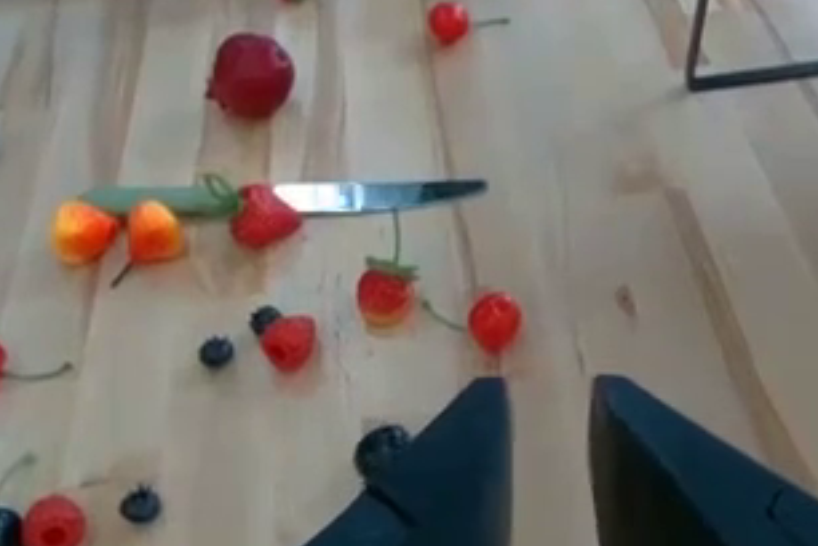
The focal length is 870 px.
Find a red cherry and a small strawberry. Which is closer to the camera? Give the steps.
Red cherry: at (493, 322), depth: about 38.7 cm
Small strawberry: at (265, 218), depth: about 43.4 cm
Depths: 38.7 < 43.4
Closer: red cherry
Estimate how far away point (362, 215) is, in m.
0.46
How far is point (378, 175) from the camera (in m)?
0.48
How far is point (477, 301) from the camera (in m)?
0.42
